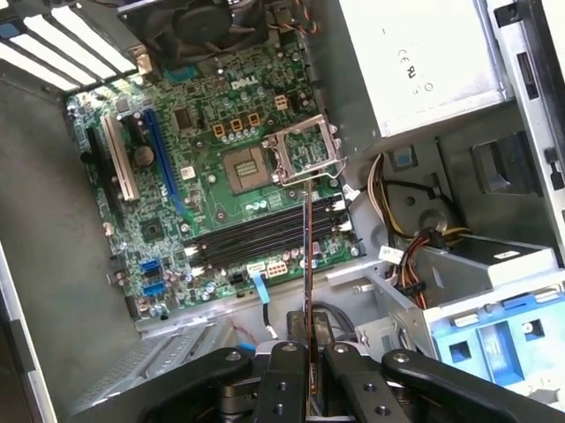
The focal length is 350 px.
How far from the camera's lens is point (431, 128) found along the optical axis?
23.1 centimetres

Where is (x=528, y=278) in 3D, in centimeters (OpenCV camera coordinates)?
(14.5, 3.7, 20.4)

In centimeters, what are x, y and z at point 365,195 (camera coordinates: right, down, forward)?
(8.4, -2.1, 35.7)

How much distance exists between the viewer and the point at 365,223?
0.359 meters

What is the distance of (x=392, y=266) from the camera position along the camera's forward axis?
1.124 ft

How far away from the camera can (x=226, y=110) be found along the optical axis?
350 millimetres

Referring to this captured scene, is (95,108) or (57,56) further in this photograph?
(95,108)

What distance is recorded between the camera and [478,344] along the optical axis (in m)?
0.197

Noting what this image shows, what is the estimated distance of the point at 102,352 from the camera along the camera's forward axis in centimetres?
30.0

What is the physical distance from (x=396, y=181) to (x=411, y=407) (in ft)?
0.920

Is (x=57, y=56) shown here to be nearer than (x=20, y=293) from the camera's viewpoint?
No

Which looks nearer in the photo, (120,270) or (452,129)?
(452,129)

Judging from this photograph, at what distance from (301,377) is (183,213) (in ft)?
0.932

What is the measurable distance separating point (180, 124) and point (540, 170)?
0.300 m

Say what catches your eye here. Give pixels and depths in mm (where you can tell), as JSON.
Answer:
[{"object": "motherboard", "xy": [203, 132], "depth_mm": 351}, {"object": "grey box", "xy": [415, 62], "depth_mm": 206}, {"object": "processor socket", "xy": [247, 162], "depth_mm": 349}, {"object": "ram", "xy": [306, 248]}]

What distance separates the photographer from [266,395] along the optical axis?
3.32 inches

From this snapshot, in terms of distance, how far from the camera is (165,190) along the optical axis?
1.158 feet

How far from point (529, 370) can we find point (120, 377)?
277mm
